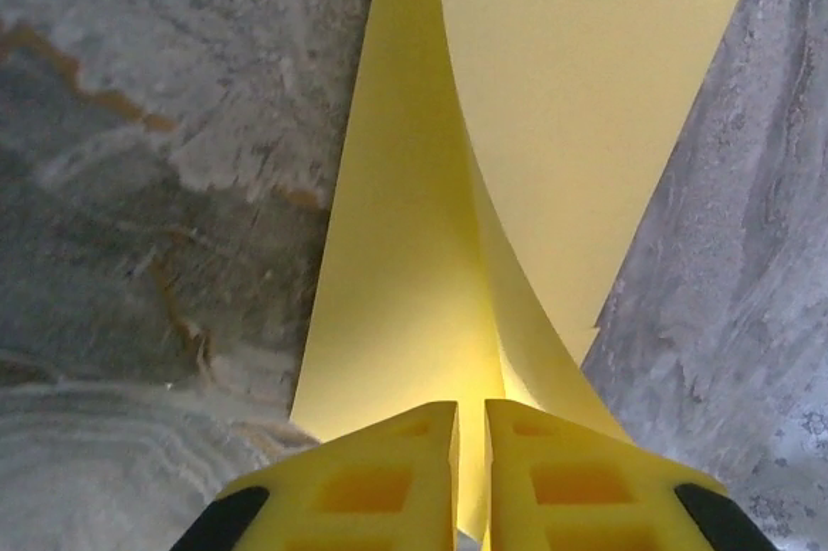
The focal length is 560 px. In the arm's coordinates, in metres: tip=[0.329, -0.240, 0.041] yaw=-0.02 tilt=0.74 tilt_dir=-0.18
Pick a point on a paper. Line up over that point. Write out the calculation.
Paper: at (428, 193)
Where the gripper would land: (386, 352)
Gap right in the image ≈ 0.011 m
Gap up in the image ≈ 0.031 m
Image right, in the arm's axes = (cos(yaw), sin(yaw)) = (cos(-0.02), sin(-0.02)) = (1.000, -0.020)
Image up, in the arm's axes = (-sin(yaw), cos(yaw)) = (0.020, 1.000)
Move = gap right × image right + gap up × image up = 0.011 × (1.000, -0.020) + 0.031 × (0.020, 1.000) = (0.012, 0.031) m
New position = tip + move = (0.329, -0.240) + (0.012, 0.031) = (0.341, -0.209) m
Distance to move = √(0.012² + 0.031²) = 0.033 m
Already lined up (within 0.02 m)? 0.033 ≥ 0.02, so no
